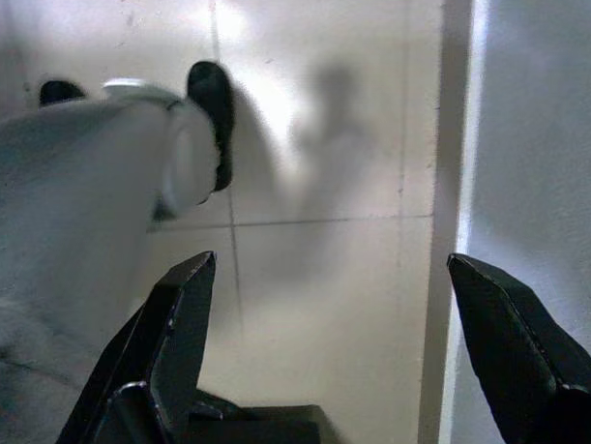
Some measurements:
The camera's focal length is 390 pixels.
**Question:** Tell me the distance from the viewpoint to pixel (129, 436). Tell me briefly.
**Answer:** 6.8 cm, roughly.

**Question:** depth of pixel (402, 290) relative to pixel (541, 167), how much more
Tell me briefly.
**Answer:** It's 26.8 cm farther away.

**Question:** Say which is more distant from the camera: pixel (97, 399) or pixel (453, 415). Tell me briefly.
**Answer:** It would be pixel (453, 415).

